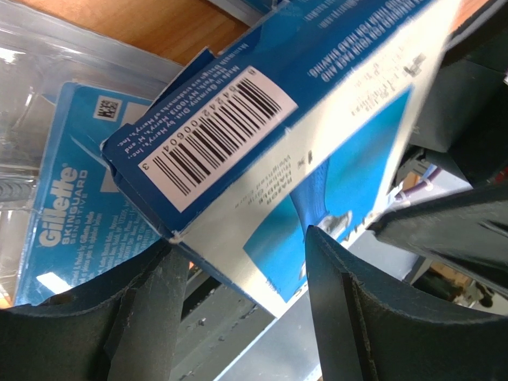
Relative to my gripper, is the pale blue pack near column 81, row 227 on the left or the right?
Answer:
Left
